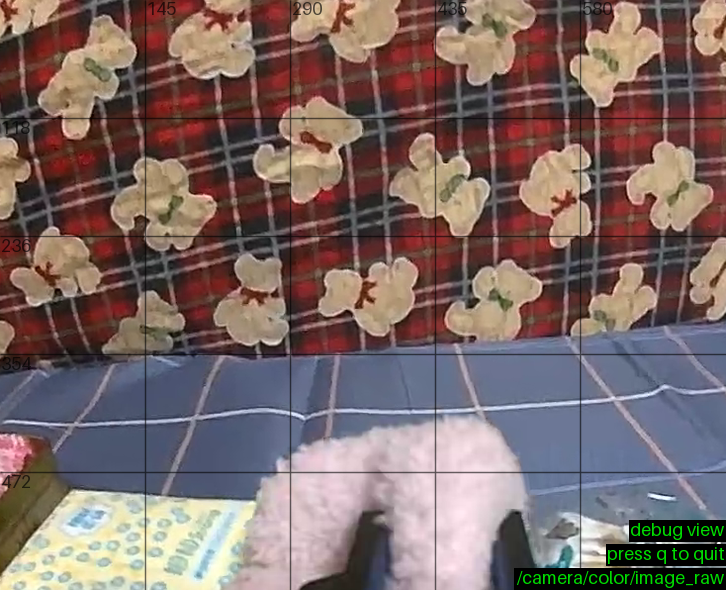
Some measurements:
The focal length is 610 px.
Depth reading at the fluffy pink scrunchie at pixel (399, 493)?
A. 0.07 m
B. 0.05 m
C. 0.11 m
C
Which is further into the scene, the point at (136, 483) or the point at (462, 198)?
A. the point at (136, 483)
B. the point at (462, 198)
B
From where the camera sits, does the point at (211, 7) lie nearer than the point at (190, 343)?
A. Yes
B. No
A
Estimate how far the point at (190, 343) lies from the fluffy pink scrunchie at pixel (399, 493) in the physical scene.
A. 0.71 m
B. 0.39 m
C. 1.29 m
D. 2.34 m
B
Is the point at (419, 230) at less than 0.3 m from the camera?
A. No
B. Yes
A
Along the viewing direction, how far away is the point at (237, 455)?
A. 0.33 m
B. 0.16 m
A
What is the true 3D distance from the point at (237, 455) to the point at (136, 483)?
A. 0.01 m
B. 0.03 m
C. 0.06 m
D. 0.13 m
C
